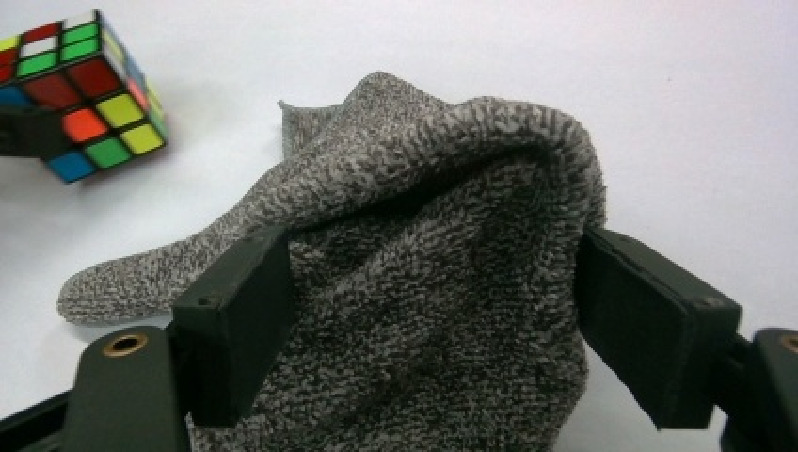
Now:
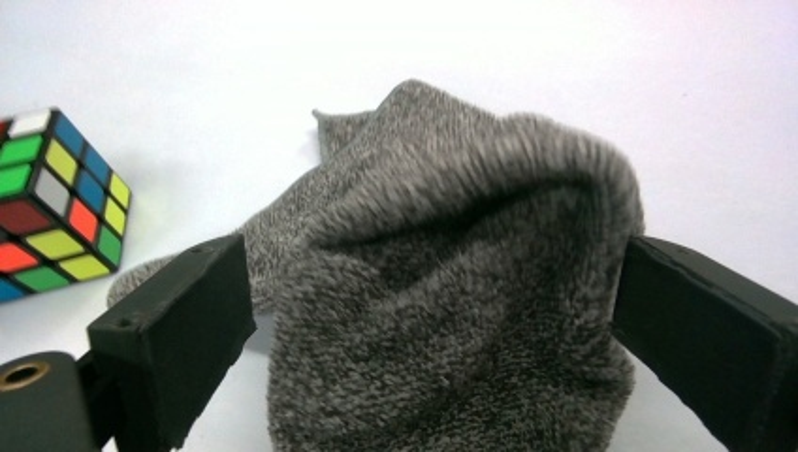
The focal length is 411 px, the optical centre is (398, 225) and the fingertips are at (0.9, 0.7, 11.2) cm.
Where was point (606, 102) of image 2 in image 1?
[584, 88]
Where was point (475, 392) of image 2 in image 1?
[420, 387]
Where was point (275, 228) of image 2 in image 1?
[225, 223]
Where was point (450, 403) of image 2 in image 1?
[392, 397]
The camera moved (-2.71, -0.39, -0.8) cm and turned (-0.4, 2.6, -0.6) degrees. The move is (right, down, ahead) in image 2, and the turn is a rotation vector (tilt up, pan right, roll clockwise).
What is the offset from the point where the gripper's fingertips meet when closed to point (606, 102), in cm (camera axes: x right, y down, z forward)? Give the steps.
Same point in image 1: (584, 88)
Lens distortion: small
Corrected for the turn = (584, 88) rotated by (0.4, -2.6, 0.6) degrees = (564, 89)
Parallax in x = 564 - 606 = -42 px
Pixels from centre = 564 - 398 = 166 px
Depth = (focal length * move right - pixels from centre * move ahead) / parallax = (411 * (-2.71) - 166 * (-0.8)) / (-42) = (-1113.81 - (-132.8)) / (-42) = -981.01 / (-42) = 23.4 cm
Right of the camera: about 12.1 cm
Down from the camera: about -7.0 cm
Offset = (right, down, depth) - fingertips = (12.1, -7.0, 23.4) - (0.9, 0.7, 11.2) = (11.2, -7.7, 12.2) cm
If I closed now, would that point be between the fingertips? no
